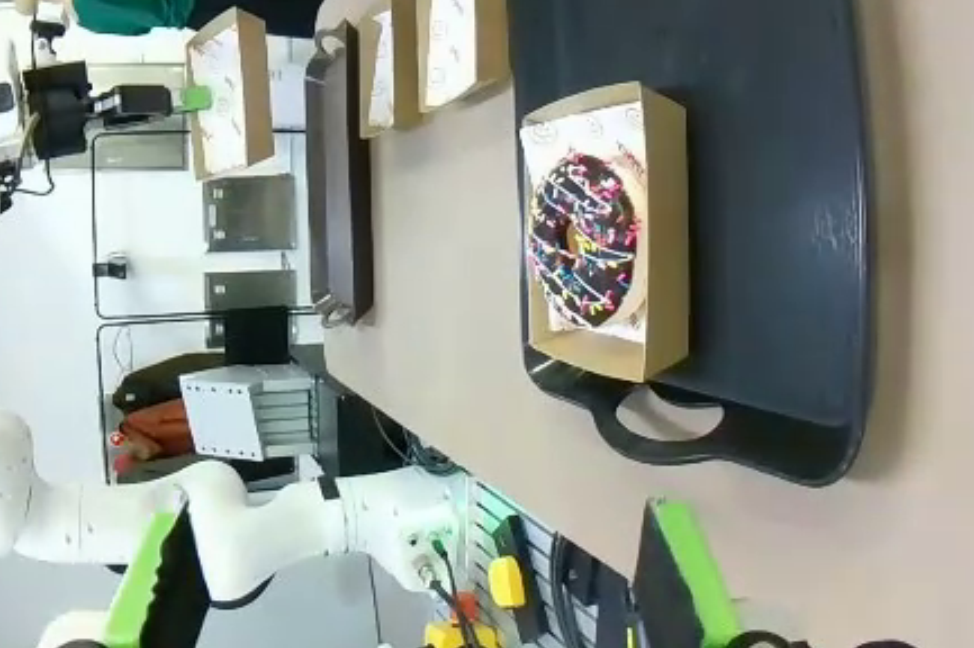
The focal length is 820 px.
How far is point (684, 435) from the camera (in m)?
0.390
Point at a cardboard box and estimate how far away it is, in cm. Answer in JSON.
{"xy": [226, 55], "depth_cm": 72.1}
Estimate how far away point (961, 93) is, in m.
0.235
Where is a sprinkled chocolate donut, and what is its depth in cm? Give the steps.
Position in the image: (585, 228)
Edges: (578, 324), (588, 155)
Size in the image = √((588 - 578)² + (324 - 155)²) = 169 px
True size ≈ 9.1 cm
Depth = focal length × true size / size in the image = 820 × 9.1 / 169 = 44.2 cm
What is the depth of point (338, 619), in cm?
475.8
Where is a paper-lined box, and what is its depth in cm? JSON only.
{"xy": [475, 41], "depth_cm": 57.6}
